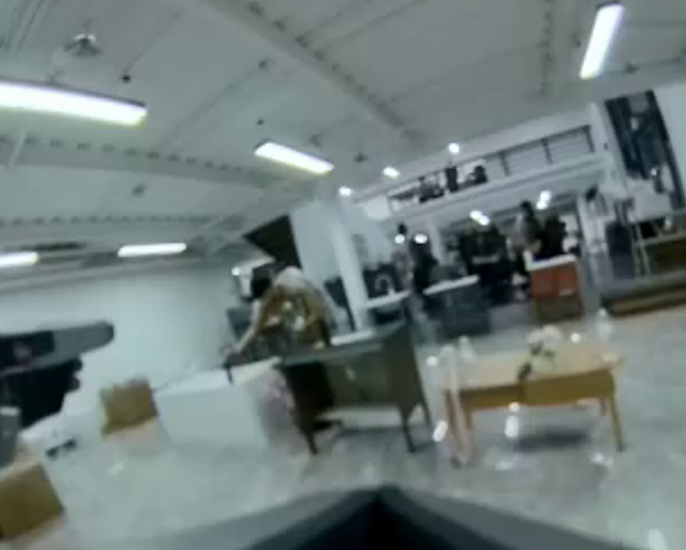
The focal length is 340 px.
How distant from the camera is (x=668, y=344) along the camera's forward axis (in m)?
2.032

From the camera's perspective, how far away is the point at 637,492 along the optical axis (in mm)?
899

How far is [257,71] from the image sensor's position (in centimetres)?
253.3

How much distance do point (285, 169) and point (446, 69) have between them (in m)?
2.522

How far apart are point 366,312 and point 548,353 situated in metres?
3.981

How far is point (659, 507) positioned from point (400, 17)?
321.4cm

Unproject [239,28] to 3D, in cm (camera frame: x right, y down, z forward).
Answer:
(-62.0, -145.7, 181.2)

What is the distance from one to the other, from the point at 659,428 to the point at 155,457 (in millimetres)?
4215

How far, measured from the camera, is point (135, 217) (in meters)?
4.666

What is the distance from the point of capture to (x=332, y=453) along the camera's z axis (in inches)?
86.45

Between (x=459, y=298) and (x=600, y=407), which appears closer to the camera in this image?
(x=600, y=407)

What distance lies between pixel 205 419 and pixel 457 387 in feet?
8.208

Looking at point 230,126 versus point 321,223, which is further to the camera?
point 321,223

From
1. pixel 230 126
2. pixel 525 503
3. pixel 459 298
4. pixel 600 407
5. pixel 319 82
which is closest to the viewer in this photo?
pixel 525 503

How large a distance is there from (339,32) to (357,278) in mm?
3605

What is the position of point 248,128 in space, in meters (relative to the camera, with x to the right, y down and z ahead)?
(-0.962, -1.497, 3.382)

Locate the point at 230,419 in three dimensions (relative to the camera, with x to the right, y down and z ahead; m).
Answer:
(-1.022, 1.255, 2.798)

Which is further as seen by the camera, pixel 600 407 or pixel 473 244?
pixel 473 244

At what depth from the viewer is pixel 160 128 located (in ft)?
9.356

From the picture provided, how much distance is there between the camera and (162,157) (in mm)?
3372

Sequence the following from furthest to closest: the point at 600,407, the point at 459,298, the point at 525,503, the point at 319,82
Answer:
1. the point at 459,298
2. the point at 319,82
3. the point at 600,407
4. the point at 525,503

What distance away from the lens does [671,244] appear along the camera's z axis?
3860 millimetres

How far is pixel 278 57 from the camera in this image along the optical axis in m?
2.175
